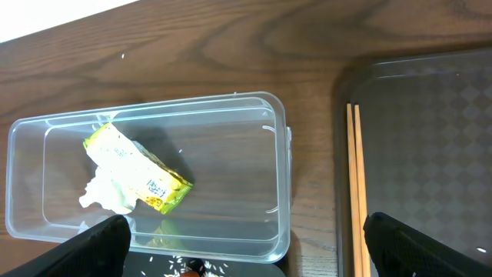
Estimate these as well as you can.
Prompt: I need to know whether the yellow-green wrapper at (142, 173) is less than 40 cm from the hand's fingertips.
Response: Yes

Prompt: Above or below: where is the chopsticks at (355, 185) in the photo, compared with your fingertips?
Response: Above

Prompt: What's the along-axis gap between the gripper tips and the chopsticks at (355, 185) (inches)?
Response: 5.5 in

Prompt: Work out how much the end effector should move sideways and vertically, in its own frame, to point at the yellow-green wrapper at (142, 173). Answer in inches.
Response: 4.9 in left; 3.7 in down

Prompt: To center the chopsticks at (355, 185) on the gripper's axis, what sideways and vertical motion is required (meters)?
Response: 0.111 m right; 0.083 m down

